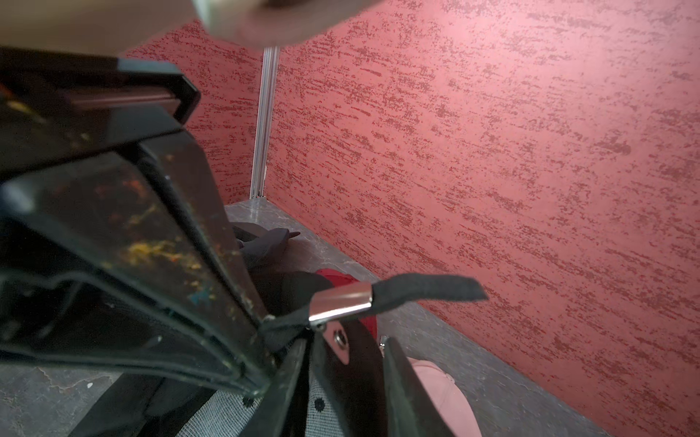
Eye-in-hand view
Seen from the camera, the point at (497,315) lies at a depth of 21.7 in.
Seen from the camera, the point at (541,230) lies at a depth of 18.6 in.
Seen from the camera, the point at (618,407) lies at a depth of 18.3 in.
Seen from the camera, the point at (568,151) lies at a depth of 16.7 in.
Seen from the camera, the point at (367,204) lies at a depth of 27.2 in.
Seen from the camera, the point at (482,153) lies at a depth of 19.7 in.
